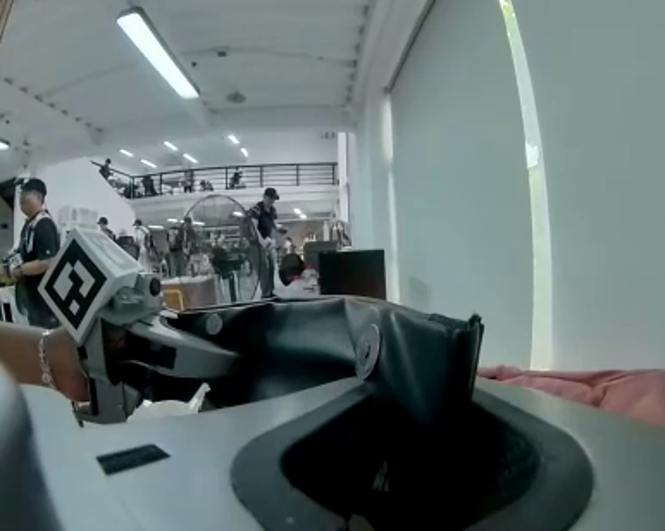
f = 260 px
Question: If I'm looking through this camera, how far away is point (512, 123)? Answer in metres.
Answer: 0.67 meters

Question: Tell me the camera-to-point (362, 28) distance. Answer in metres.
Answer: 1.75 meters

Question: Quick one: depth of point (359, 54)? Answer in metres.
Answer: 2.08 meters

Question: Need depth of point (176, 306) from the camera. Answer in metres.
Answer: 3.11 meters

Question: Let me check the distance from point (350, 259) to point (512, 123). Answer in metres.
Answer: 1.13 meters

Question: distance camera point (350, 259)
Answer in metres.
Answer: 1.57 meters

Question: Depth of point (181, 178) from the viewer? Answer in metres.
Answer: 4.32 meters

